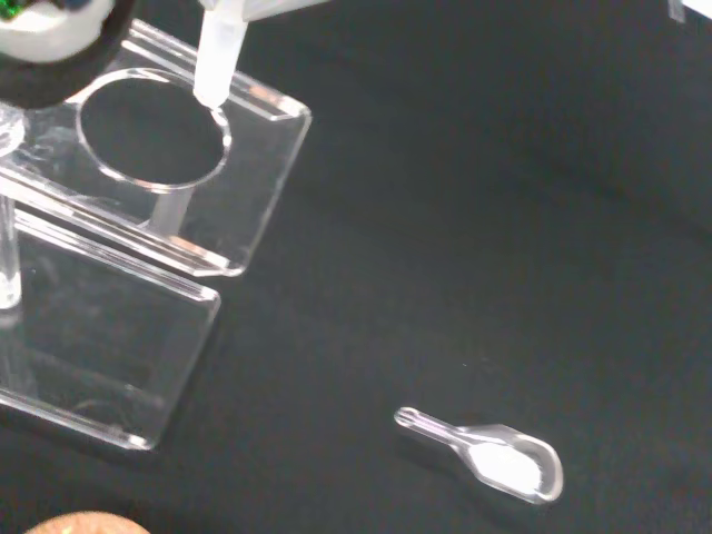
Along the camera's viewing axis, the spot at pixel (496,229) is 20 inches out.
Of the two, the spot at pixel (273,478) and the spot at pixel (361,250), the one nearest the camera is the spot at pixel (273,478).
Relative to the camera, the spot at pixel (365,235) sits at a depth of 18 inches.
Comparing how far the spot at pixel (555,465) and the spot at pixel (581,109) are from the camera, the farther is the spot at pixel (581,109).
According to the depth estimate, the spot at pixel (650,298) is 21 inches from the camera.
